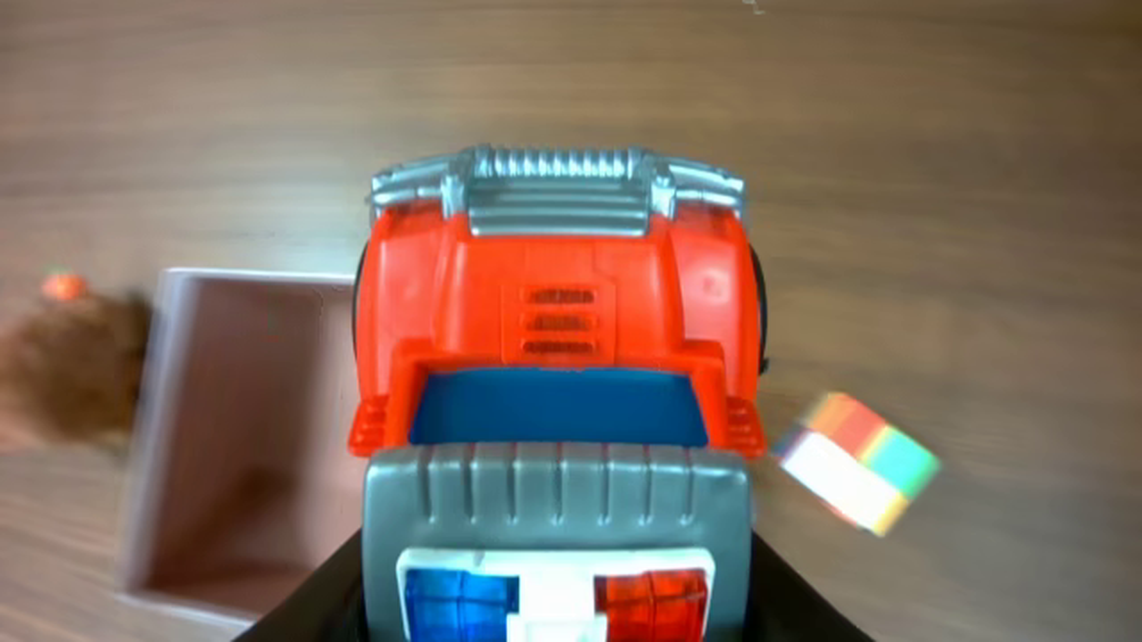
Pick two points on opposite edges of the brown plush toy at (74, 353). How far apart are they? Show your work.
Physical size ≈ 12.1 cm
Edge pixels: (74, 277), (74, 441)
Size in pixels = 441 − 277 = 164 px
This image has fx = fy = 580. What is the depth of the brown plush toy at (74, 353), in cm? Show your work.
Distance = focal length × physical size ÷ size in pixels = 580 × 12.1 ÷ 164 = 42.8 cm
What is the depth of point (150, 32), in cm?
49.9
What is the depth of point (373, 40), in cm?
44.9
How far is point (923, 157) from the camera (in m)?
0.353
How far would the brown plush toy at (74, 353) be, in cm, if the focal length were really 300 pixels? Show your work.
Distance = focal length × physical size ÷ size in pixels = 300 × 12.1 ÷ 164 = 22.1 cm
